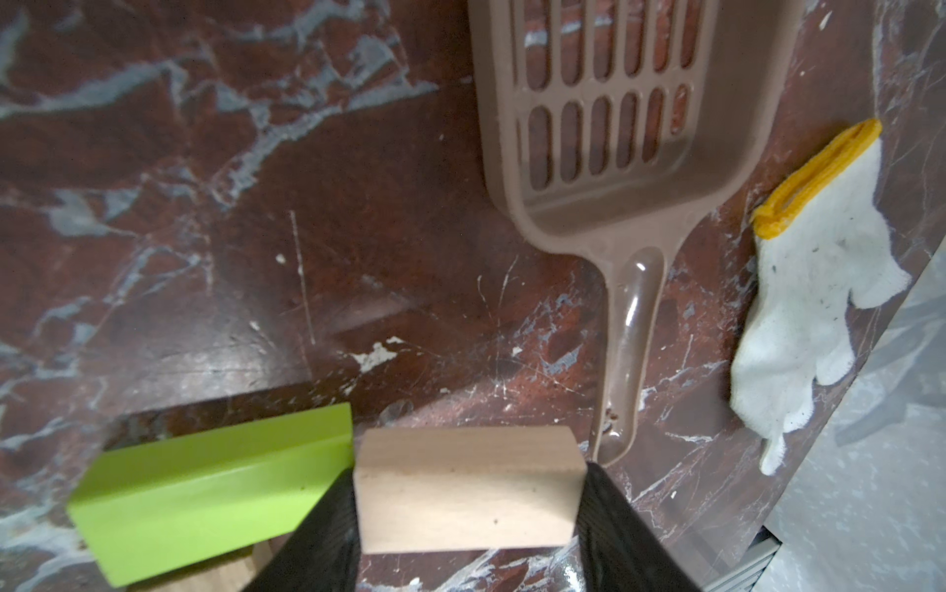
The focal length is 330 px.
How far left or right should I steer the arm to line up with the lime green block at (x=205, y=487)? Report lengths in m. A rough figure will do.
0.07 m left.
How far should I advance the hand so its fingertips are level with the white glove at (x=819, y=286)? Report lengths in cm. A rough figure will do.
9 cm.
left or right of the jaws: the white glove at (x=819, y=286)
Right.
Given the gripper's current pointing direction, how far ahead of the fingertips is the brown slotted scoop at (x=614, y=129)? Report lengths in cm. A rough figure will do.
5 cm.
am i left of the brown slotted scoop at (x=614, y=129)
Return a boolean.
True
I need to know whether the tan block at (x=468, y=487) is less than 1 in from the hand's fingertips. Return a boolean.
True
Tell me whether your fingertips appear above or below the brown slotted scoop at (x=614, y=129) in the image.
Below.
